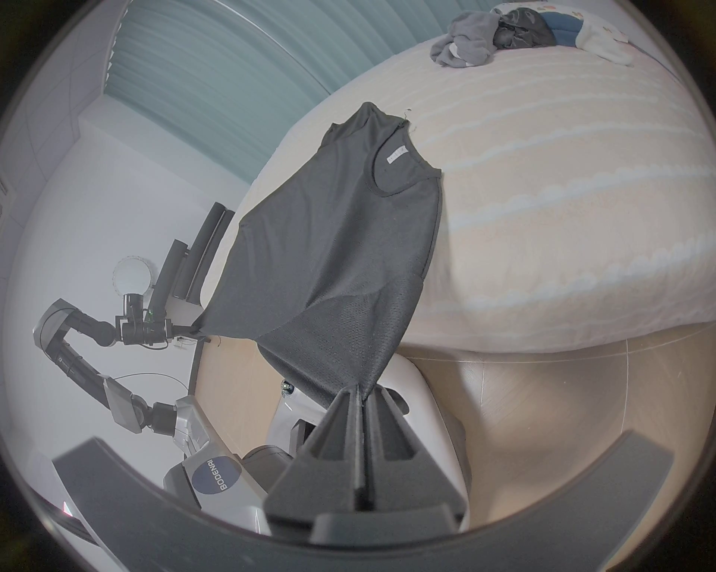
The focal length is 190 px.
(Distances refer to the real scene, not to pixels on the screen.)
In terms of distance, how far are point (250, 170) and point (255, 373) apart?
232.6 cm

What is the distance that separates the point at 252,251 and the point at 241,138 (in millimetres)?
2123

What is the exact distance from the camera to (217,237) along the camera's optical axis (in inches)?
74.14

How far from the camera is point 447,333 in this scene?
209 millimetres

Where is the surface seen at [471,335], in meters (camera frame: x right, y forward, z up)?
(0.128, 0.195, -0.055)

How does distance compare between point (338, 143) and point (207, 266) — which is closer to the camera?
point (338, 143)

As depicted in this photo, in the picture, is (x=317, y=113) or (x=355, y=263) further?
(x=317, y=113)

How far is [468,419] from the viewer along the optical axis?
0.377m

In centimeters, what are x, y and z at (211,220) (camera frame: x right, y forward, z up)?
(-169.1, 183.8, 75.8)

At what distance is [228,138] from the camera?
152.8 centimetres

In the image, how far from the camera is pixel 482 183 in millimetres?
147

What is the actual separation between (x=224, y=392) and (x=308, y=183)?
1.671 metres

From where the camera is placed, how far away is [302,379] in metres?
0.137

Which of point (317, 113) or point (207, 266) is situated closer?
point (317, 113)

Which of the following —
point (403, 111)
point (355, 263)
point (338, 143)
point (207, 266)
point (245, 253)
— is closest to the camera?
point (355, 263)

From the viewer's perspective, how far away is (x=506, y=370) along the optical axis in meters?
0.398

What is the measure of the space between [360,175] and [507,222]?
8.11 inches

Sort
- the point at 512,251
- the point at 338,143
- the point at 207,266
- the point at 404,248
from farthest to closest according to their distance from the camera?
the point at 207,266
the point at 338,143
the point at 404,248
the point at 512,251

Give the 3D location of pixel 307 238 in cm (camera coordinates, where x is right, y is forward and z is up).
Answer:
(-7.8, 28.8, 7.3)

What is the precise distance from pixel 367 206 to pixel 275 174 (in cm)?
63.6

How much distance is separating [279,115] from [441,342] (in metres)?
2.131

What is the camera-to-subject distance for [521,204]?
0.119 meters

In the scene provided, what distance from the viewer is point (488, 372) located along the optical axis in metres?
0.424
